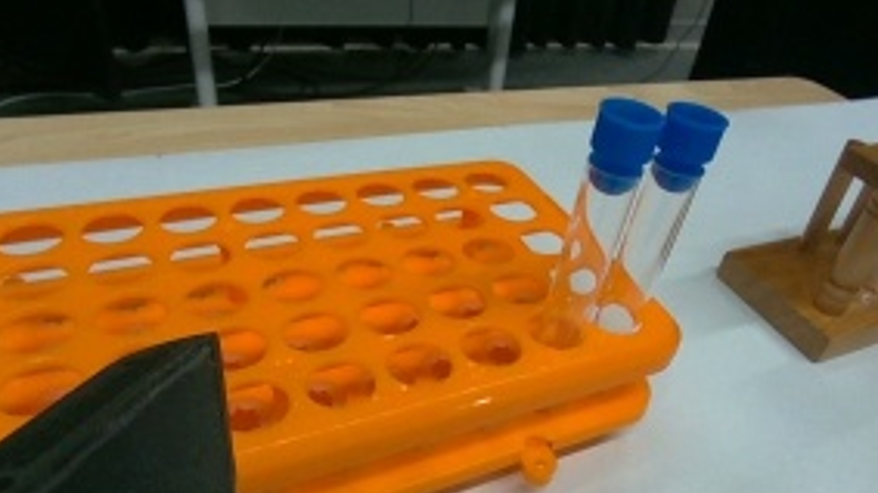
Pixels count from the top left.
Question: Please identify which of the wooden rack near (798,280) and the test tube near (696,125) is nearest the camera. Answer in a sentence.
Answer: In the comparison between the wooden rack near (798,280) and the test tube near (696,125), the closer to the camera is the test tube.

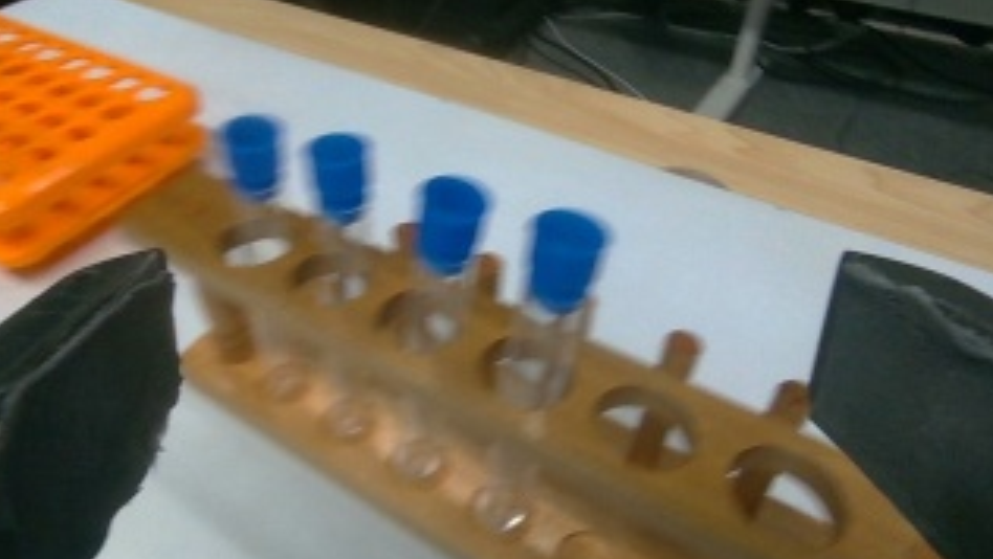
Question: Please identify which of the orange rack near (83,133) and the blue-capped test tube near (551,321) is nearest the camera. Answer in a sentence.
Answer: In the comparison between the orange rack near (83,133) and the blue-capped test tube near (551,321), the closer to the camera is the blue-capped test tube.

